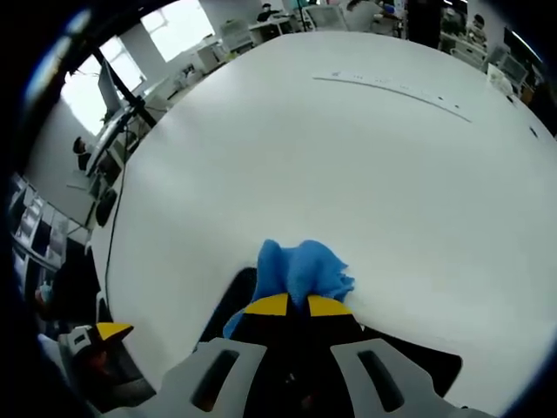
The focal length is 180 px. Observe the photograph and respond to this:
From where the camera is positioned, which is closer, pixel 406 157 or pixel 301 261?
pixel 301 261

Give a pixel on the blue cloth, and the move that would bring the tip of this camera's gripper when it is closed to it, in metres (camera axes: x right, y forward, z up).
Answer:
[300, 271], offset (-0.004, -0.019, 0.019)

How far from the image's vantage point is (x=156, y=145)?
329 mm

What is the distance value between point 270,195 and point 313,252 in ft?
0.280

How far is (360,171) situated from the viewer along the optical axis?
170 millimetres

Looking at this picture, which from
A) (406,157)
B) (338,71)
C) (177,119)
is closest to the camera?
(406,157)

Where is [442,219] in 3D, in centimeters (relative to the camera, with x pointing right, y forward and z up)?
(14.3, 12.8, -0.7)

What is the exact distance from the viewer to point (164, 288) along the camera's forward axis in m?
0.166

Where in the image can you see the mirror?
[231,305]

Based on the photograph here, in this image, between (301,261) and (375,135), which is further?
(375,135)

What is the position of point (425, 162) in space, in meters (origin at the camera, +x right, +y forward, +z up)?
(0.149, 0.156, 0.055)

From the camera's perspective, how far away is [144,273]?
0.183 meters

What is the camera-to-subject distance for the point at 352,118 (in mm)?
205

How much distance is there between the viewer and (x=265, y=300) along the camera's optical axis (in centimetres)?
9.6

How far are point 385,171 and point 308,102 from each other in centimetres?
16.2

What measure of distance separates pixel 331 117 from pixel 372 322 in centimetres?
23.2

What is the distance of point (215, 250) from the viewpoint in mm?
171

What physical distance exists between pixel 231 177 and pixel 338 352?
0.202 metres

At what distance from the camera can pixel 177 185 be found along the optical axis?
23.2 centimetres
